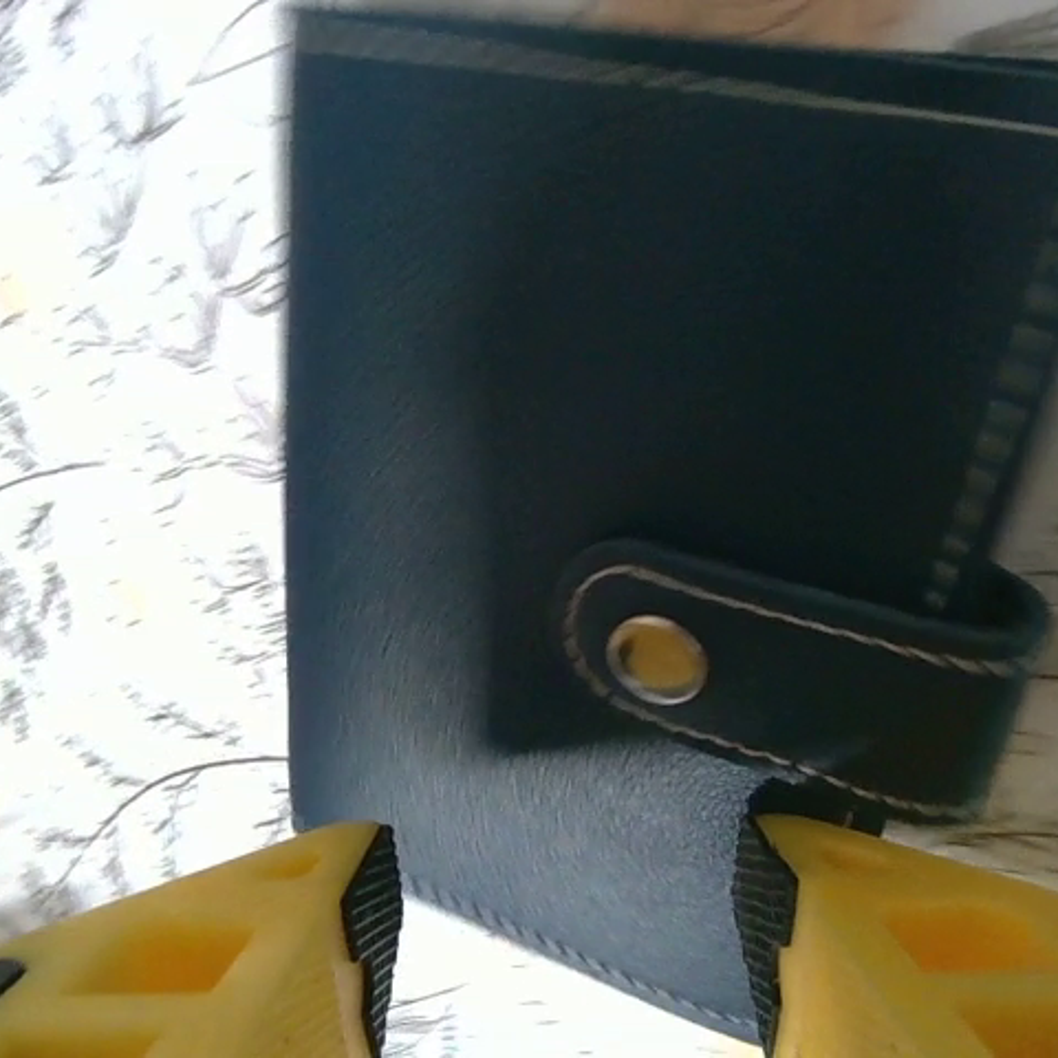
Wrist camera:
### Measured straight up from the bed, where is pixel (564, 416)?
It's 15 mm up.

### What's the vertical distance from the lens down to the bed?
The camera is at 87 mm.

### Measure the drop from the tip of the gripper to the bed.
The drop is 20 mm.

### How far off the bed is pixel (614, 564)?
Its height is 18 mm.

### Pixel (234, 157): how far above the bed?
Its height is 0 mm.

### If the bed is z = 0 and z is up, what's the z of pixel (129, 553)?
Its height is 0 mm.

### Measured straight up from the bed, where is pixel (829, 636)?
Its height is 17 mm.

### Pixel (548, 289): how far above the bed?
Its height is 15 mm.

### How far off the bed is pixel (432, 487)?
It's 15 mm up.

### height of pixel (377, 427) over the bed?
Its height is 15 mm.

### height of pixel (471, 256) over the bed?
It's 15 mm up.

